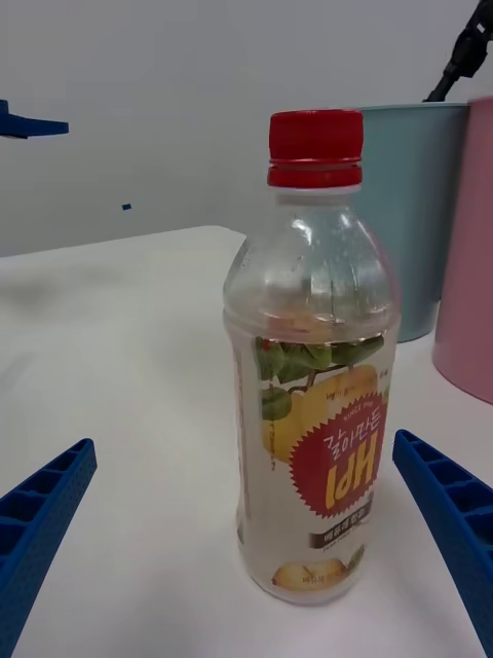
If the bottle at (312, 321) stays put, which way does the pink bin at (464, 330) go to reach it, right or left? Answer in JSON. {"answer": "left"}
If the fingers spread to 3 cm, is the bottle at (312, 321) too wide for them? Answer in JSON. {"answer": true}
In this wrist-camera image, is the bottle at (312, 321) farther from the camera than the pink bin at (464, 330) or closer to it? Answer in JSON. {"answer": "closer"}
